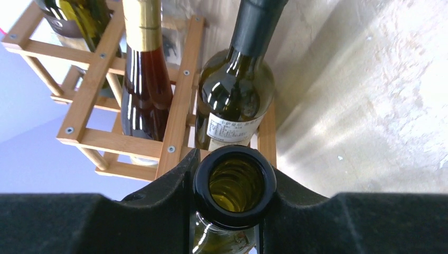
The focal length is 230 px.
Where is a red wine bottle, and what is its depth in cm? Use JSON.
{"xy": [147, 87], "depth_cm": 22.9}
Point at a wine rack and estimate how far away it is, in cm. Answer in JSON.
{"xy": [92, 140], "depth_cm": 24.1}
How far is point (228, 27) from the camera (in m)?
0.310
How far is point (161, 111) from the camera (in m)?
0.260
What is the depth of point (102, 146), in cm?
24.2
